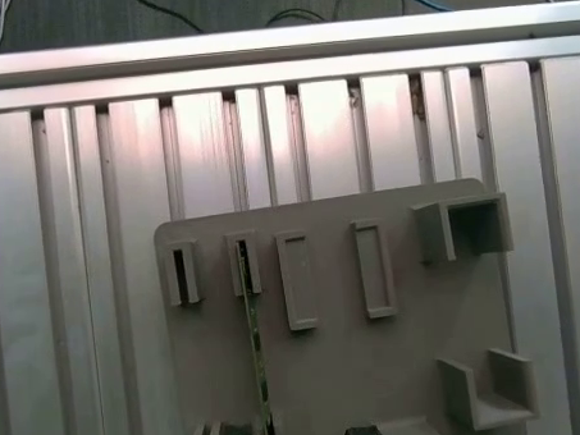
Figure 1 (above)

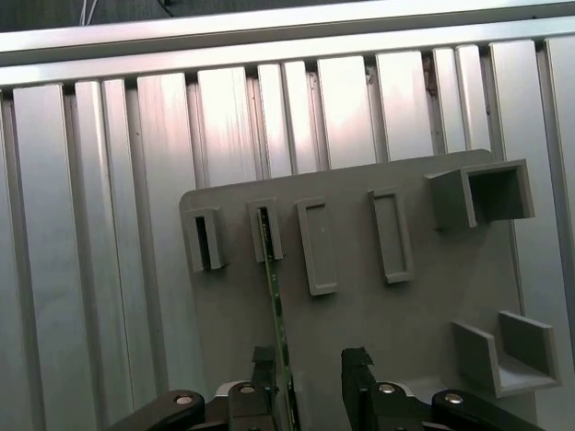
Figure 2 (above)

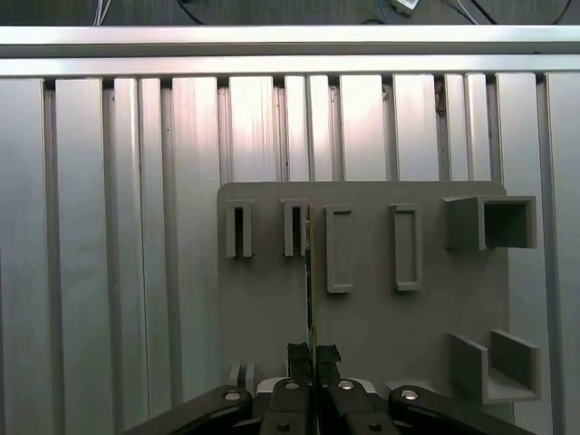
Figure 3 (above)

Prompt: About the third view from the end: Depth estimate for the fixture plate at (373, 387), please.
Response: Approximately 30.5 cm.

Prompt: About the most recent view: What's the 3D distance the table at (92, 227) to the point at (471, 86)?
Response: Approximately 29.2 cm.

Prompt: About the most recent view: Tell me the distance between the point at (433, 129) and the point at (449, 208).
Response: Approximately 6.0 cm.

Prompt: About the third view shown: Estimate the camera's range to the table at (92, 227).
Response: Approximately 24.5 cm.

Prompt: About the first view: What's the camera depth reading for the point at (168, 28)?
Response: Approximately 117.8 cm.

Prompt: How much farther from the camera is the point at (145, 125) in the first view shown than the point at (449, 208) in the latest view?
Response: 6.9 cm.

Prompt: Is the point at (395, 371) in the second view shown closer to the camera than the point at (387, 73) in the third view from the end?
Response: Yes.

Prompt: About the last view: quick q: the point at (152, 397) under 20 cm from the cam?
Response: No.

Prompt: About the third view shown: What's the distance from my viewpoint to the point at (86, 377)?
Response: Approximately 24.2 cm.

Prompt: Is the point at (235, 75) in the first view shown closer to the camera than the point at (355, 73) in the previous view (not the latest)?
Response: No.

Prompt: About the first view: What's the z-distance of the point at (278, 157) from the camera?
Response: Approximately 32.2 cm.

